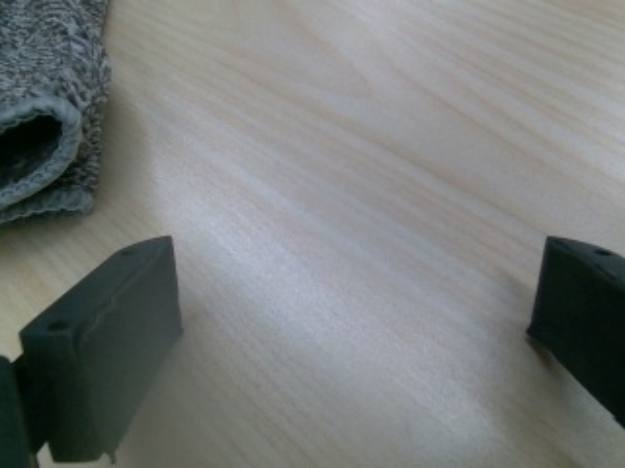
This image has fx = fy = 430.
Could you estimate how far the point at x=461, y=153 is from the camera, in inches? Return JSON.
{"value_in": 4.9}
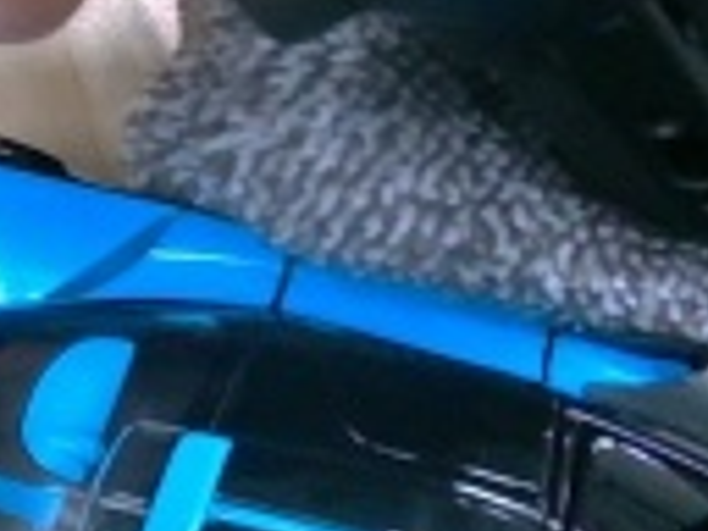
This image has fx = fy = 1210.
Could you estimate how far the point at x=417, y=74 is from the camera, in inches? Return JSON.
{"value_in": 3.9}
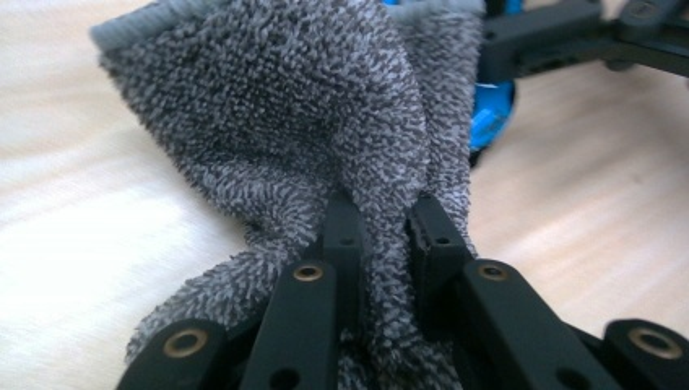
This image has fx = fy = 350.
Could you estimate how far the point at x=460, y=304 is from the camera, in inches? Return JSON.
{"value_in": 2.8}
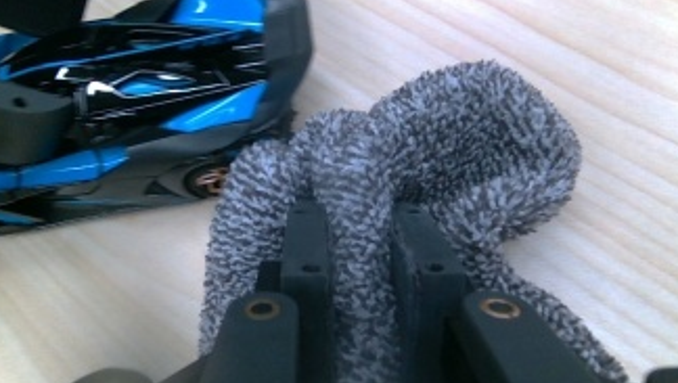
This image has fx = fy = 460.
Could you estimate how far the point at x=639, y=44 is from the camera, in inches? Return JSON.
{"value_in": 5.9}
